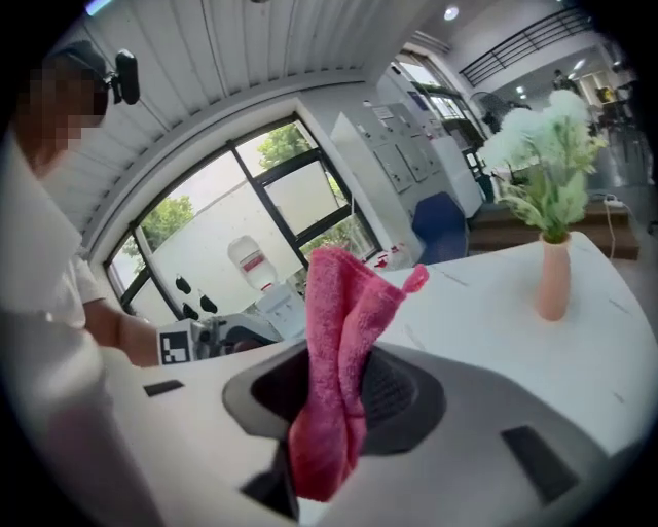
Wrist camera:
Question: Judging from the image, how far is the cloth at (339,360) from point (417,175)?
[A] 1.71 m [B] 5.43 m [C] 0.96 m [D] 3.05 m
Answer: [A] 1.71 m

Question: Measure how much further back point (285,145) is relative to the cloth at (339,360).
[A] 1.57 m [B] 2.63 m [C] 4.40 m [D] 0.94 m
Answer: [A] 1.57 m

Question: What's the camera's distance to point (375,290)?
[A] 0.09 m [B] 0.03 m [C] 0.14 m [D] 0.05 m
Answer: [A] 0.09 m

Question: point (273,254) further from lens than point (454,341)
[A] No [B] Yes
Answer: [B] Yes

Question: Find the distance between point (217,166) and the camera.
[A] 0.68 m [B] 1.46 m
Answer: [B] 1.46 m

